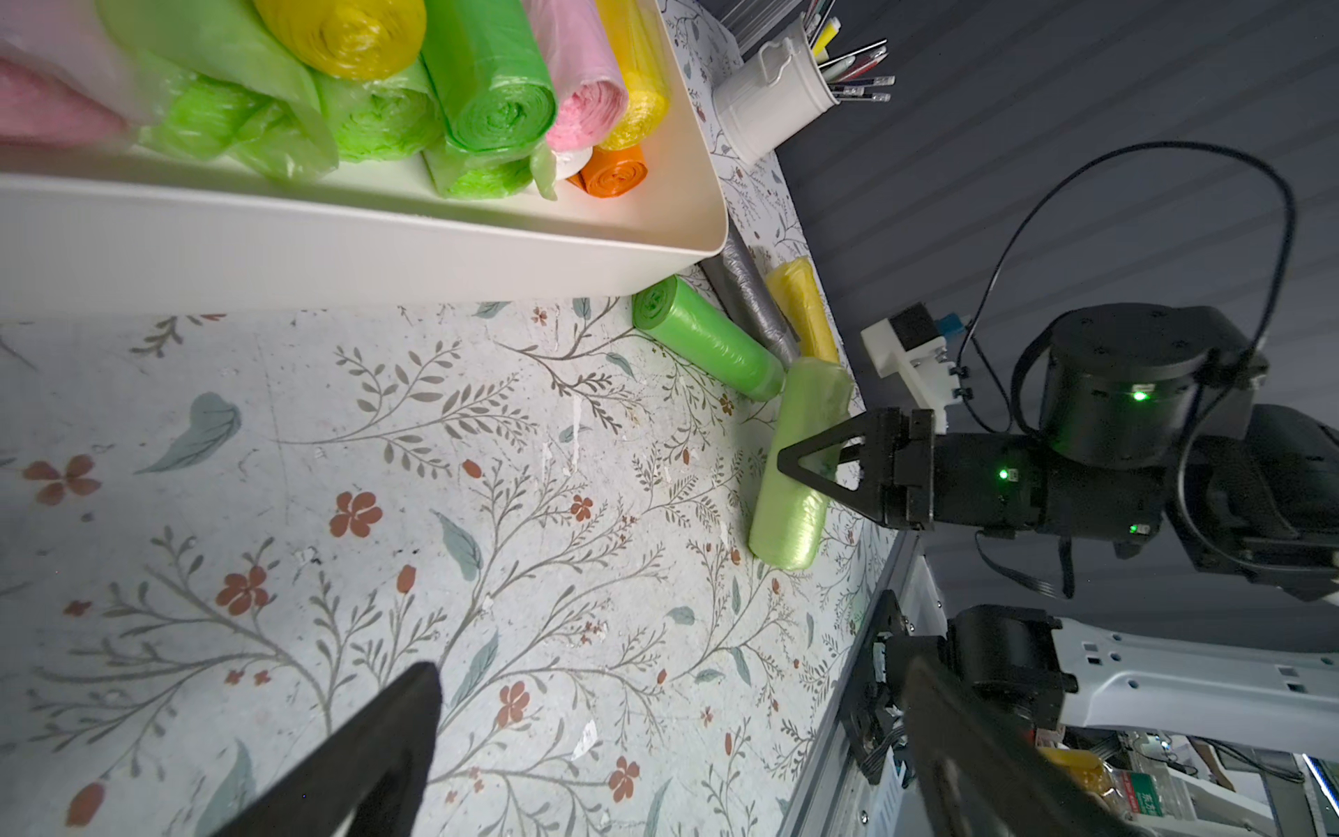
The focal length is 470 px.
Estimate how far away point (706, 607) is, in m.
0.305
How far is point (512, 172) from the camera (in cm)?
23.3
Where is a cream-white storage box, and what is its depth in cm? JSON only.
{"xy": [362, 247], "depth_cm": 13.8}
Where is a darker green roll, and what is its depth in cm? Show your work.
Location: (707, 336)
Opposite edges: (692, 362), (726, 317)
Span in the image = sqrt((726 - 692)**2 + (362 - 317)**2) = 56 px
True span ~ 4.0 cm
Depth = focal length * true span / span in the image = 470 * 4.0 / 56 = 33.6 cm
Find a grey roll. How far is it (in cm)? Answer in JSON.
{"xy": [746, 296], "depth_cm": 40.7}
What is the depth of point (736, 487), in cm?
36.9
